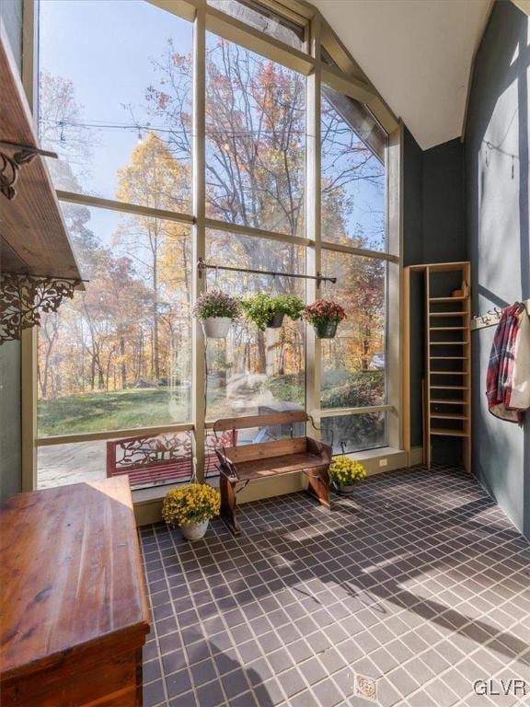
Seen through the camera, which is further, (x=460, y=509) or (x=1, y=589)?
(x=460, y=509)

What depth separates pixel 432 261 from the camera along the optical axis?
424 centimetres

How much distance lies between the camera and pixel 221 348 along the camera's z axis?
318 centimetres

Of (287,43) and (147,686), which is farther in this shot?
(287,43)

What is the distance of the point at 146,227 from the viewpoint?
9.43ft

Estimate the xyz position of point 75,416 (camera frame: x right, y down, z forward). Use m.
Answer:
(-1.52, 0.51, 2.61)

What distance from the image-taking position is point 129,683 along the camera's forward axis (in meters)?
0.95

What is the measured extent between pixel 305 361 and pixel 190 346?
1267 millimetres

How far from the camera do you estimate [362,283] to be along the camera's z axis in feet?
13.2

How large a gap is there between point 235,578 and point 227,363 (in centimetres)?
176

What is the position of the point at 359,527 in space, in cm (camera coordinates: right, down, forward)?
(78, 144, 269)

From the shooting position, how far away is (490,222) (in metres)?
3.34

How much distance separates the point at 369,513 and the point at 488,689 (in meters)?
1.50

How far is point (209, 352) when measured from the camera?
3117mm

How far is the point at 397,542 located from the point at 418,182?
4.24 metres

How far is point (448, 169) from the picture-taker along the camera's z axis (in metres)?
4.22

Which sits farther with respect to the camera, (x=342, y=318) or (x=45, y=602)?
(x=342, y=318)

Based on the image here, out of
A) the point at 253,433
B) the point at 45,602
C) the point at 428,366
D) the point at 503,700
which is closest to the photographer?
the point at 45,602

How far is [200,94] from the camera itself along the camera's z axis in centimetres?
299

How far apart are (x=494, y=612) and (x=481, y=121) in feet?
14.9

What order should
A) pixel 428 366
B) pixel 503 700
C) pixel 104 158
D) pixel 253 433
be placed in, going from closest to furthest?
pixel 503 700 < pixel 104 158 < pixel 253 433 < pixel 428 366

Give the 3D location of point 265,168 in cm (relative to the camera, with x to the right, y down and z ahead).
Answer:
(0, -196, 343)

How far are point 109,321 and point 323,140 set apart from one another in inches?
123
